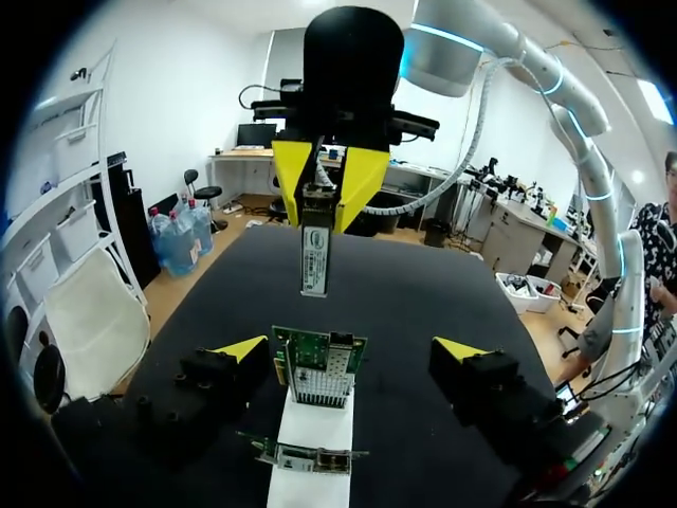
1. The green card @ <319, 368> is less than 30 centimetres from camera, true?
yes
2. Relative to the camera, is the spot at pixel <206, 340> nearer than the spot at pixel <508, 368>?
no
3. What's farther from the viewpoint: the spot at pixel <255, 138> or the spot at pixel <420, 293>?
the spot at pixel <255, 138>
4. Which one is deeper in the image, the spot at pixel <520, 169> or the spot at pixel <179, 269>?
the spot at pixel <520, 169>
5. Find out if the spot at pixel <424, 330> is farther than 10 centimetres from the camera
yes
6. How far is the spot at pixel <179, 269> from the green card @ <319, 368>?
~177.9 centimetres
